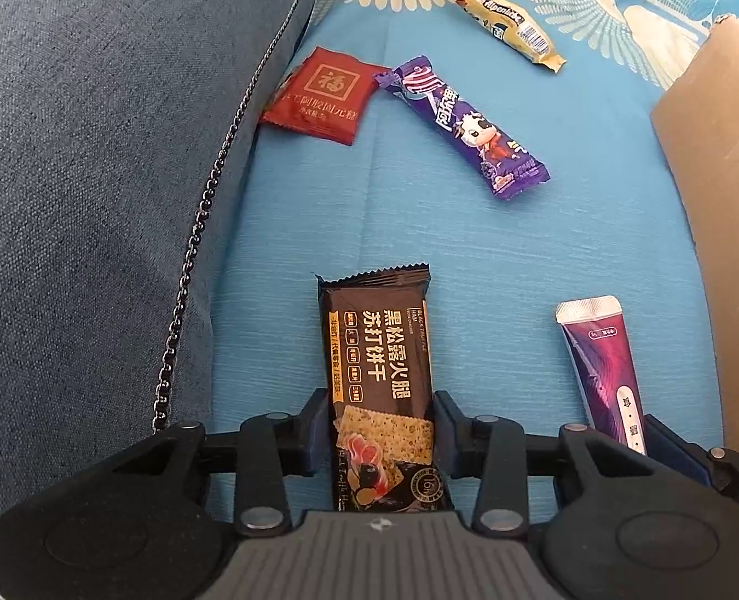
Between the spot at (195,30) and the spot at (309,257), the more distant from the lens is the spot at (309,257).
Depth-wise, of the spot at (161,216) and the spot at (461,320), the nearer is the spot at (161,216).
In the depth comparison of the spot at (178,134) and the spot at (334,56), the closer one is the spot at (178,134).
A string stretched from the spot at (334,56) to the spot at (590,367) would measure 24.4 cm.
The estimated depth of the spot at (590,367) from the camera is 16.3 cm.
